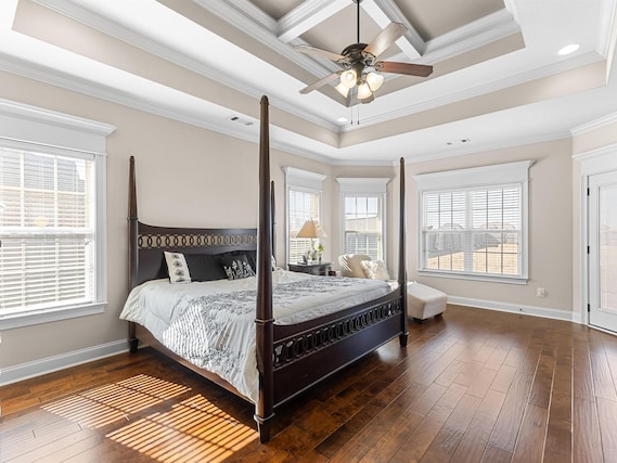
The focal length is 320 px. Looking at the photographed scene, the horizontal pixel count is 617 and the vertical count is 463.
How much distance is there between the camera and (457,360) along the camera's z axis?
10.2 ft

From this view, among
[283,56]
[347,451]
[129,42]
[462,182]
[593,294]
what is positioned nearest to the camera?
[347,451]

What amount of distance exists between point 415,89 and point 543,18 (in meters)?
1.45

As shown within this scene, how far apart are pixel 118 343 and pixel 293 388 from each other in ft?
7.36

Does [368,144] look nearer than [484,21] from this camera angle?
No

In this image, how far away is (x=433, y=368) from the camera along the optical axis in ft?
9.67

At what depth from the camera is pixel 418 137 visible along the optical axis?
183 inches

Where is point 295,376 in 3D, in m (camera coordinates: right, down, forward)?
(-0.09, 1.00, 2.20)

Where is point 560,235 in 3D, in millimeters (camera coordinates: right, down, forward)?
(3656, 64, 4541)

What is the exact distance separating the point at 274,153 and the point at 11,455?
168 inches

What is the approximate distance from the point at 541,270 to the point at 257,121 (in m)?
4.65

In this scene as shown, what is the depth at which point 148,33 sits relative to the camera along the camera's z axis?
9.35ft

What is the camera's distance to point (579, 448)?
72.2 inches

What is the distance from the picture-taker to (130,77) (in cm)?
301

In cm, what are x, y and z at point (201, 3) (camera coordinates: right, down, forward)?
(-89, -189, 267)

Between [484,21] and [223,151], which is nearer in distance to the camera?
[484,21]

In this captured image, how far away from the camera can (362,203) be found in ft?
20.8

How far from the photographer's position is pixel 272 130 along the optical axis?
4.43 meters

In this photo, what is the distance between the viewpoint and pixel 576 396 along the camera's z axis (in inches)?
94.8

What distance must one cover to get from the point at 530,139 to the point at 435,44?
2430 mm

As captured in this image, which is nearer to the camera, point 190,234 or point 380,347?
point 380,347

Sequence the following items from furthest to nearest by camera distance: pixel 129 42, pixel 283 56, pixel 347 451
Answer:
pixel 283 56 → pixel 129 42 → pixel 347 451

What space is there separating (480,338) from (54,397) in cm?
418
